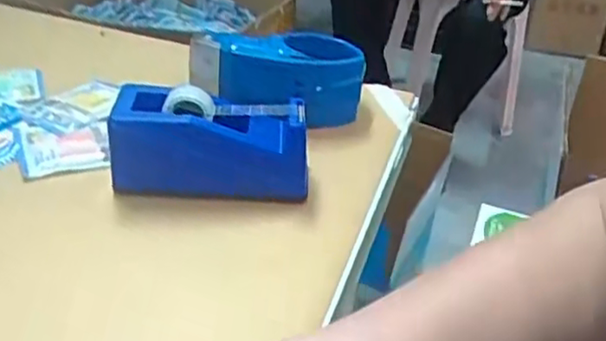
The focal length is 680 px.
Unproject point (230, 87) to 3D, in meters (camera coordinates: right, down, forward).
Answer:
(-0.067, -0.076, 0.624)

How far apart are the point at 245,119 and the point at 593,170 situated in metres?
0.436

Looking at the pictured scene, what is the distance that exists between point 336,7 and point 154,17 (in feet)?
1.737

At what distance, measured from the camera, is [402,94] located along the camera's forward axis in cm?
69.1

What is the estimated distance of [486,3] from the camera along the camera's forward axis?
1.278 metres

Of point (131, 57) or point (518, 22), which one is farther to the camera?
point (518, 22)

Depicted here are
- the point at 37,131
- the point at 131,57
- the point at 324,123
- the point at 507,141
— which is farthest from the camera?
the point at 507,141

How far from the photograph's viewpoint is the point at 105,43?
76.6 centimetres

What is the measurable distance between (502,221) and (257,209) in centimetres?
81.8

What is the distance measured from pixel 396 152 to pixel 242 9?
3.239ft

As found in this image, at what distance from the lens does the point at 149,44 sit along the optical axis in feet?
2.468

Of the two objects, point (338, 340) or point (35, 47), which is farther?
point (35, 47)

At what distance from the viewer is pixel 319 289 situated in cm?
50.0

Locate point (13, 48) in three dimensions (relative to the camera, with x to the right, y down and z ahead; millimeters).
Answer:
(-486, -206, 1142)

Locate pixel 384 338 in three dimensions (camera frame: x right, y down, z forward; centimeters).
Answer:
(4.1, 8.4, 33.5)

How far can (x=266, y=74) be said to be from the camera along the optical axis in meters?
0.608

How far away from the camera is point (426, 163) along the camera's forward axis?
97.2 centimetres

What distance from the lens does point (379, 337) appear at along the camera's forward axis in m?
0.335

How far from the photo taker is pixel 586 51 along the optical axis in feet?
7.719

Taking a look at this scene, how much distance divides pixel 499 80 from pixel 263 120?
1.304 metres

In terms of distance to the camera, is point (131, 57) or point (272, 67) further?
point (131, 57)

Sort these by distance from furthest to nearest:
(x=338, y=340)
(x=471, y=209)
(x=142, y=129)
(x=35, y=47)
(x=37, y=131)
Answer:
(x=471, y=209), (x=35, y=47), (x=37, y=131), (x=142, y=129), (x=338, y=340)

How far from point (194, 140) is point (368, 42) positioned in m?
1.762
